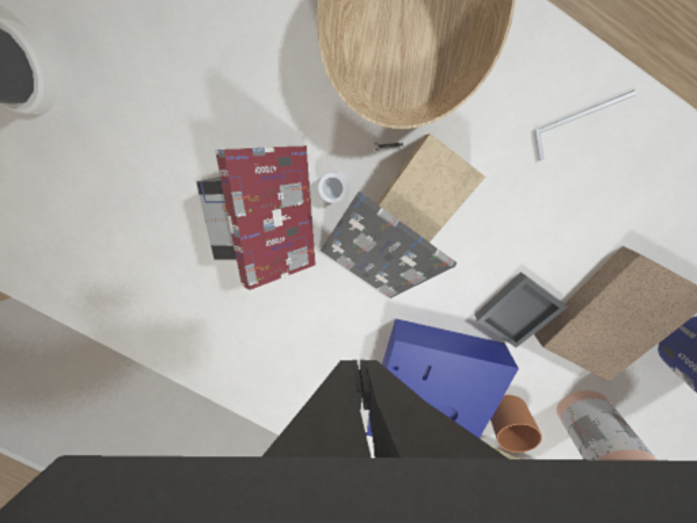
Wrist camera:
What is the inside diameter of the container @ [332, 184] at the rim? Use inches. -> 0.9
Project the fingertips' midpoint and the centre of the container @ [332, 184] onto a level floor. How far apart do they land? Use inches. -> 2.6
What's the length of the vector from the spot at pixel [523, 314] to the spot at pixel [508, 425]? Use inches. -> 6.0
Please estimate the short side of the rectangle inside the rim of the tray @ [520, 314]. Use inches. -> 2.1
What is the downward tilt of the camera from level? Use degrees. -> 68
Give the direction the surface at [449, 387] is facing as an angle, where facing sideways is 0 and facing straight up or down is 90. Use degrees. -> 90
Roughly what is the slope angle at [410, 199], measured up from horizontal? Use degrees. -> 0
